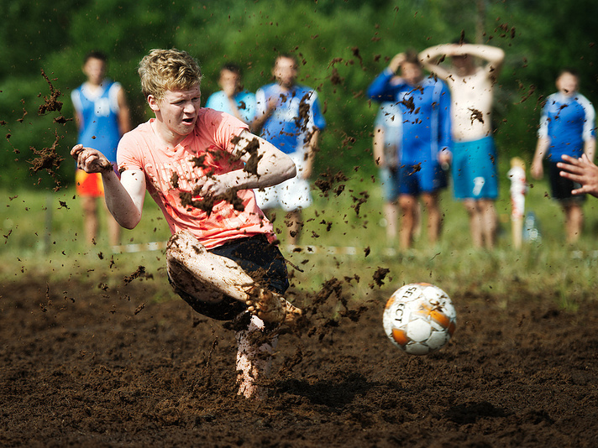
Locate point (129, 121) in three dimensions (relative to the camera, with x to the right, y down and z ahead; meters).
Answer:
(-2.30, -1.40, 17.88)

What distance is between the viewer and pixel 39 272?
638 inches

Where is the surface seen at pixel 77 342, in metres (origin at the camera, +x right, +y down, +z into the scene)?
(-1.87, 1.00, 11.13)

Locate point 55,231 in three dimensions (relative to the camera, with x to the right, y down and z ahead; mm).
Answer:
(-4332, 142, 23411)

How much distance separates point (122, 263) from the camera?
16.3 m

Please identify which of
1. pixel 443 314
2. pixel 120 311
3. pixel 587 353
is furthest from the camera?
pixel 120 311

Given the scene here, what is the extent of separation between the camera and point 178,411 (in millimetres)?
7401

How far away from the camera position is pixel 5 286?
1513cm

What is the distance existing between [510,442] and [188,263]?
6.40ft

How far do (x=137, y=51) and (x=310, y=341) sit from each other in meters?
39.1

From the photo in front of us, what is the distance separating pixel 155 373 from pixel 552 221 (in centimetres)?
1522

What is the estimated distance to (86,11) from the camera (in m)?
51.3

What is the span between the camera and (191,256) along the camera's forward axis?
279 inches

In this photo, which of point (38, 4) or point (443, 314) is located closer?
point (443, 314)

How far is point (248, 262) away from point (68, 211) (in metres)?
20.6

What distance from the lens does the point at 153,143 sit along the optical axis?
7.60m

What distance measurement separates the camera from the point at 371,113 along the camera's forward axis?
138 ft

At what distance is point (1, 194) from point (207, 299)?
1158 inches

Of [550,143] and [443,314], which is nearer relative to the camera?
[443,314]

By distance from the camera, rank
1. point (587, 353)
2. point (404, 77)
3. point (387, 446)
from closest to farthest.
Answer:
point (387, 446), point (587, 353), point (404, 77)

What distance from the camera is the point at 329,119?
36940 mm

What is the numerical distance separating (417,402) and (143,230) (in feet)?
48.2

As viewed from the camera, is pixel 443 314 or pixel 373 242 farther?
pixel 373 242
